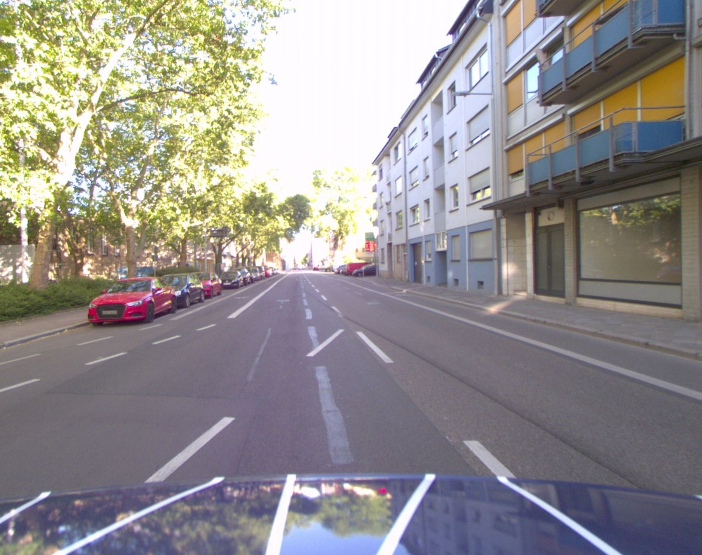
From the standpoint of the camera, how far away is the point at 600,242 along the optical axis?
14.0 metres

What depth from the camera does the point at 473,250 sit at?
71.3 feet

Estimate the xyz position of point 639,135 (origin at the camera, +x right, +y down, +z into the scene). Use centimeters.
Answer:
(624, -313, 1003)

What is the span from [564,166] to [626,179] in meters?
1.39

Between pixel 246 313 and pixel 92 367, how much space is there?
781 cm

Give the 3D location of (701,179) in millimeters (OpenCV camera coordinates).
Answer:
(7392, -2114, 9979)

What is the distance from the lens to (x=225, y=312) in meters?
15.0

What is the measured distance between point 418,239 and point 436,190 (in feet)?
15.2

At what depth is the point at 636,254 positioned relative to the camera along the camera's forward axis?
14.2 metres

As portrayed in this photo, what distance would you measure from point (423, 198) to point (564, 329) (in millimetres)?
19499

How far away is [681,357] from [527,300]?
8788mm

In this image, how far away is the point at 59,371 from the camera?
6.58 metres

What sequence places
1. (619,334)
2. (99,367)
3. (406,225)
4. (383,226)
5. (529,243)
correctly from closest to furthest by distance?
(99,367)
(619,334)
(529,243)
(406,225)
(383,226)

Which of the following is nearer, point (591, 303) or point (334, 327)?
point (334, 327)

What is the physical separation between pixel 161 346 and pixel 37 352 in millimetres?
2788

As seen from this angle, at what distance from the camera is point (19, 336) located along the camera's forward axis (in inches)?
383

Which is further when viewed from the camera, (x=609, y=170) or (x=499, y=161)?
(x=499, y=161)

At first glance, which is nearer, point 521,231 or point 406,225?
point 521,231

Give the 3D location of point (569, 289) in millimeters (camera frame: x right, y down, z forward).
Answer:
(6828, 357, 14301)

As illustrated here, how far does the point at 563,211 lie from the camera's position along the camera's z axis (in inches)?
575

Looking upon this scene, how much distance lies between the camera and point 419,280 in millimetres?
32193

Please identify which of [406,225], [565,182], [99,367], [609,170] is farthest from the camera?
[406,225]

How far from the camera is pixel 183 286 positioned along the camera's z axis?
55.5 feet
